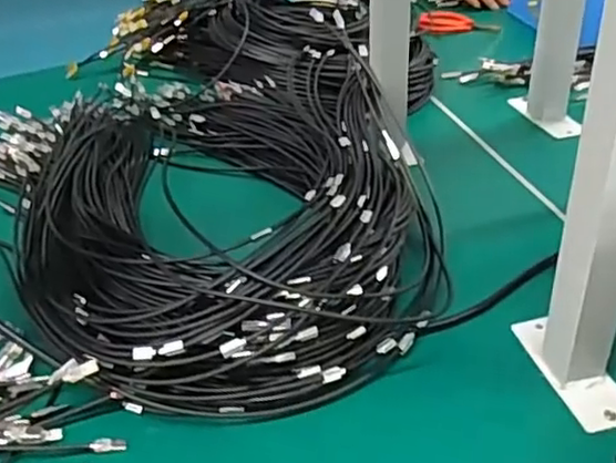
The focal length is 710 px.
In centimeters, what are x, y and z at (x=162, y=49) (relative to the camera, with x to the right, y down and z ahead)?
(-20.7, -25.9, 98.7)

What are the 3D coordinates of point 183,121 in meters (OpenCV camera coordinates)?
(-0.150, -0.132, 0.841)

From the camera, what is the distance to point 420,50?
886mm

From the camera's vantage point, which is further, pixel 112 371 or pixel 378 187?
pixel 378 187

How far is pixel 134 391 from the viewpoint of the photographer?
1.621 ft

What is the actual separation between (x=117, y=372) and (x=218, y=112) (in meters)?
0.382

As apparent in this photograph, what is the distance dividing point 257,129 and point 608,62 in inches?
16.63

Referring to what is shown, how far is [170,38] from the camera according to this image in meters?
0.993

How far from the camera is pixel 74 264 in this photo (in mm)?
602

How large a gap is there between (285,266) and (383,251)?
8.0 cm

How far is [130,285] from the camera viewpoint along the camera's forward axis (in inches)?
20.57

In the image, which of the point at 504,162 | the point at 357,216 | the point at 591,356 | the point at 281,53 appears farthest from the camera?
the point at 281,53

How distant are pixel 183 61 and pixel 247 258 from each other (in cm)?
59.0

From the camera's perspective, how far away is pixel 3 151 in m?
0.798

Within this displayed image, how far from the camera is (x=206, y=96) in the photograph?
32.96 inches

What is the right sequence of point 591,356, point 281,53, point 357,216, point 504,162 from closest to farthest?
point 591,356, point 357,216, point 504,162, point 281,53

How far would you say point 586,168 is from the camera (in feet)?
1.353

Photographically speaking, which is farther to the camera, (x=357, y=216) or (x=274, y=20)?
(x=274, y=20)

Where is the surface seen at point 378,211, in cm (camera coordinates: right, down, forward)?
(5.4, -1.6, 55.7)

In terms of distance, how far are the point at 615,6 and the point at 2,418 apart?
0.454 metres

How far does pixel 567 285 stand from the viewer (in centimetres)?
45.9

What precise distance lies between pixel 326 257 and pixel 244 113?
11.89 inches

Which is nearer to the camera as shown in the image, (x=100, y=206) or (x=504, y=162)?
(x=100, y=206)
